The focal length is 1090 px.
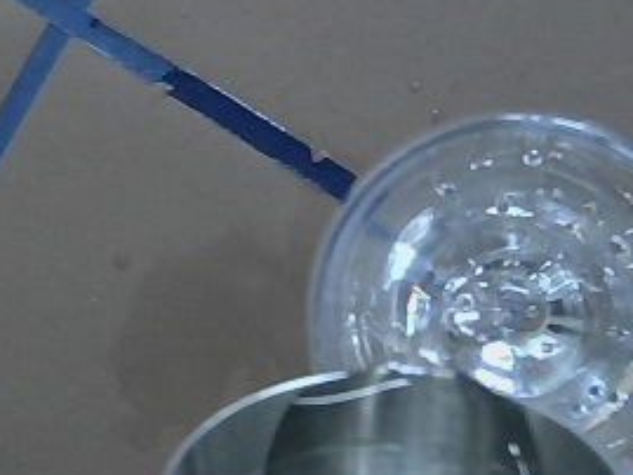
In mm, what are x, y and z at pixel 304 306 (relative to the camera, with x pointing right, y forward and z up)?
(-4, 367, -23)

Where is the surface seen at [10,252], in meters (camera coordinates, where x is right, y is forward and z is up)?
(-0.108, 0.386, -0.005)

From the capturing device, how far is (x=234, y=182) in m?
0.373

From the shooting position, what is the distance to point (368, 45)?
1.206ft

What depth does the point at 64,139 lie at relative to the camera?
0.384 m

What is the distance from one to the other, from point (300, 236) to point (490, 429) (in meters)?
0.157

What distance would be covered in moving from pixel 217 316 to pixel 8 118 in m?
0.104

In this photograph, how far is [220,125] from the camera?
375 mm

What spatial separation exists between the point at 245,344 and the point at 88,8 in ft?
0.429

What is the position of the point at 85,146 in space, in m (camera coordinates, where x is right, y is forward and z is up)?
(-0.081, 0.383, 0.032)

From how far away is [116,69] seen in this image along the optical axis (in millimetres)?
382

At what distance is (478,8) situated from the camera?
362 millimetres

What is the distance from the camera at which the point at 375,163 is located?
14.40 inches

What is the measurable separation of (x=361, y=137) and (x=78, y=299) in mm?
114

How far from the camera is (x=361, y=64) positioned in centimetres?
36.8

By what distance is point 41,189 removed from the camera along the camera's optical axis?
385 mm
